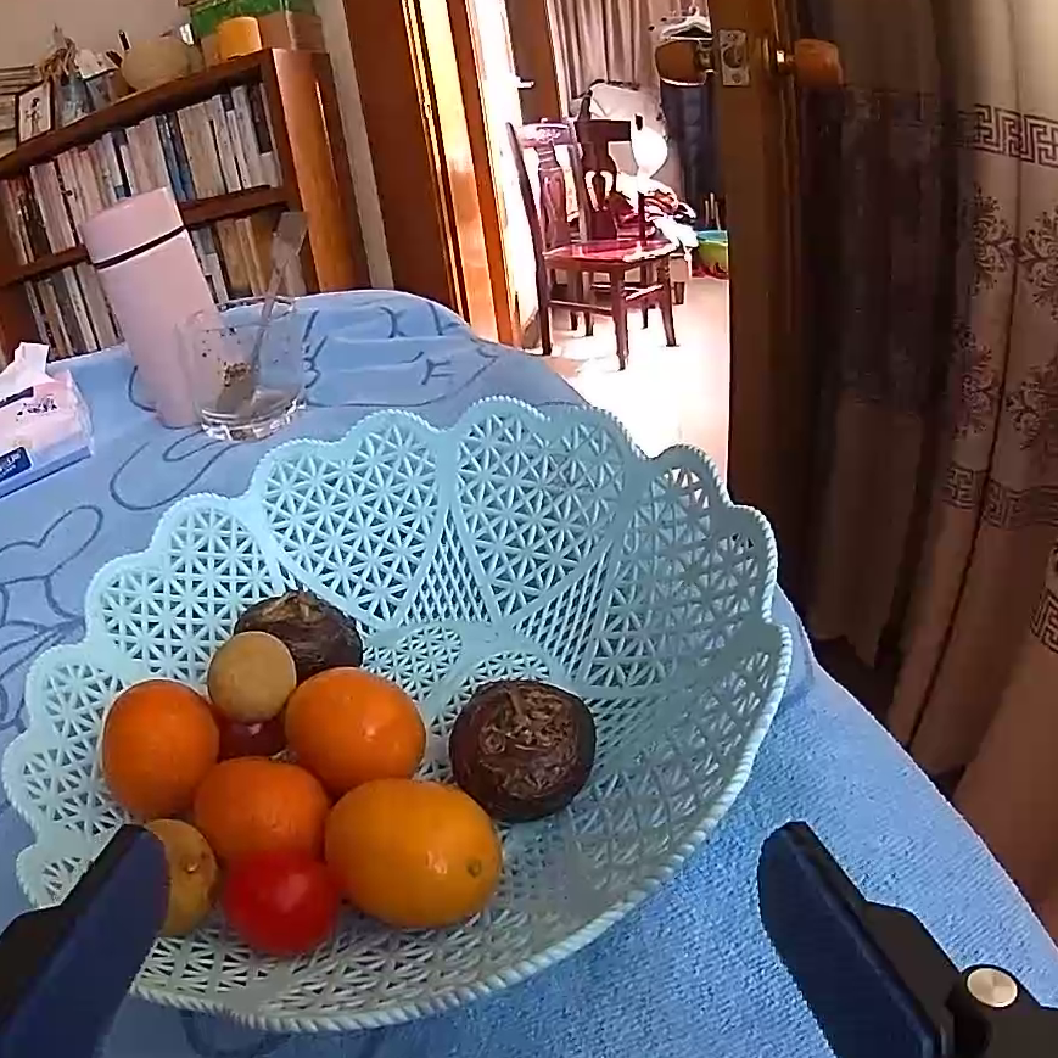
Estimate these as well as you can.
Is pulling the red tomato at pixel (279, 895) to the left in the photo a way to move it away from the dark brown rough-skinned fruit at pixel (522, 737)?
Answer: Yes.
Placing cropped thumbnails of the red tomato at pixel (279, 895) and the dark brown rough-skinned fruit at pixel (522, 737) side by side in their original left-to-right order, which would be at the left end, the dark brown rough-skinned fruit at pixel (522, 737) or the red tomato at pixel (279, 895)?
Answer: The red tomato.
